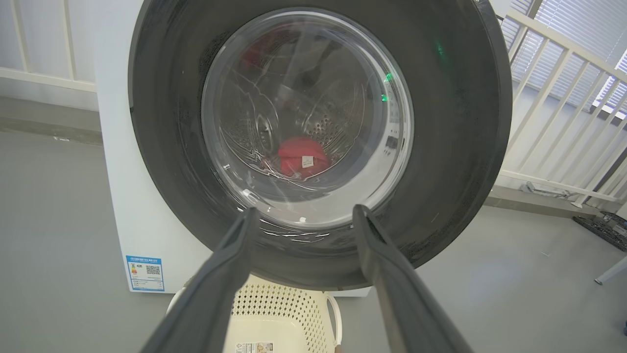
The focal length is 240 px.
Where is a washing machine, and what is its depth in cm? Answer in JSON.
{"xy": [216, 96], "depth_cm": 34.5}
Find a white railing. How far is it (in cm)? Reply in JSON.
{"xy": [57, 82], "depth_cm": 83.2}
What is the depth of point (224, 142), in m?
0.392
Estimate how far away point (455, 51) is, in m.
0.226
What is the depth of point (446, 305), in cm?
67.8
